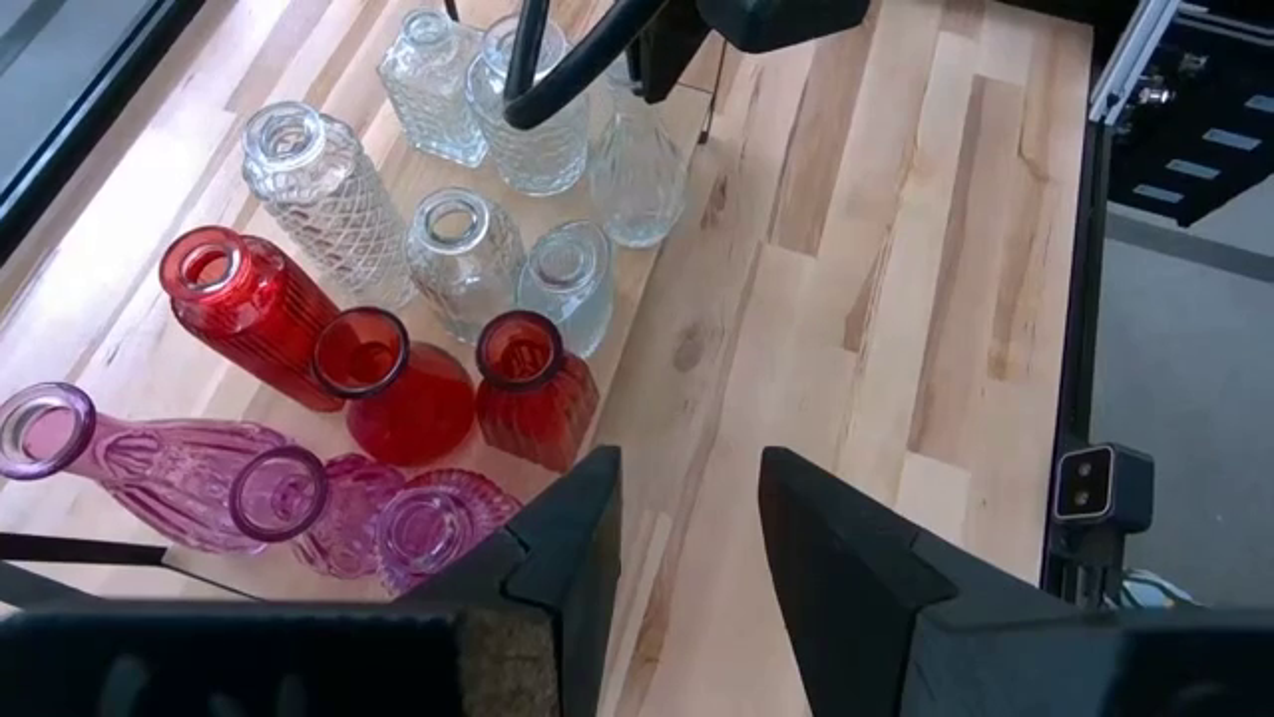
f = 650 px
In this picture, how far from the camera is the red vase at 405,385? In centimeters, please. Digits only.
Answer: 29.9
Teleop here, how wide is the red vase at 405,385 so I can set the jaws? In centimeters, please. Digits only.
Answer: 5.6
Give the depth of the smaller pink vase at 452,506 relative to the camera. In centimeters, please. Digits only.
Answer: 24.8
